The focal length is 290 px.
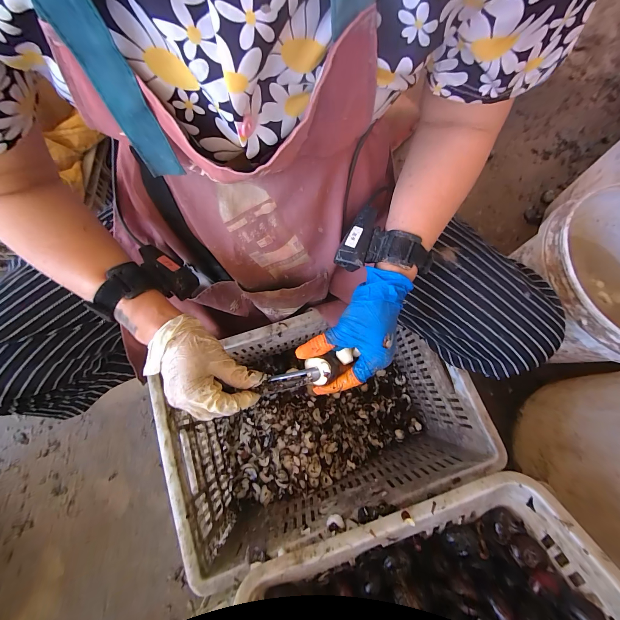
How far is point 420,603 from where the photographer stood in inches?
11.95

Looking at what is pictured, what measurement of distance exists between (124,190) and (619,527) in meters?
0.82

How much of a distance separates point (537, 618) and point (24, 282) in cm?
65.0

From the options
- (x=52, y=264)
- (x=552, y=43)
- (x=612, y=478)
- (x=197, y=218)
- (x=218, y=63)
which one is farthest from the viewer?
(x=612, y=478)

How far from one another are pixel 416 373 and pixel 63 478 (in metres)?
0.81

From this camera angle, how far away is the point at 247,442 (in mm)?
602

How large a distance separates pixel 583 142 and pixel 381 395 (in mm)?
1079

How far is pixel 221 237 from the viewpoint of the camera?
1.091 ft

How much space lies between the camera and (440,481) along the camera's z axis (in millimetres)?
411

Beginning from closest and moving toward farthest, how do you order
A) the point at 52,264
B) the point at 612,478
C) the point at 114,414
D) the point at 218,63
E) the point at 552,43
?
the point at 218,63
the point at 552,43
the point at 52,264
the point at 612,478
the point at 114,414

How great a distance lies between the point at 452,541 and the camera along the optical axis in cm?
33.4

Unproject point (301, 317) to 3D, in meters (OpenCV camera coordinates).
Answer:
(-0.014, 0.011, 0.467)

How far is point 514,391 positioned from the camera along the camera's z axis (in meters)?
0.70

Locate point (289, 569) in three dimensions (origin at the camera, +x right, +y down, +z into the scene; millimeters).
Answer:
(-21, 269, 299)

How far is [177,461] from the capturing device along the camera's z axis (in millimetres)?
414

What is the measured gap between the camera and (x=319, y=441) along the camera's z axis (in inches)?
21.67

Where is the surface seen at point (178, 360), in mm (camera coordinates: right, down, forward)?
(-127, 49, 279)

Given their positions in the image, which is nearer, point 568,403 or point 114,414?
point 568,403

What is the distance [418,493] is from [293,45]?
0.50 meters

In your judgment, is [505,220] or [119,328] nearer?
[119,328]

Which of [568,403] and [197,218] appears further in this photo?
[568,403]

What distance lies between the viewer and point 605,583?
25.6 centimetres

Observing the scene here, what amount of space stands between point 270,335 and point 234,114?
0.34 meters
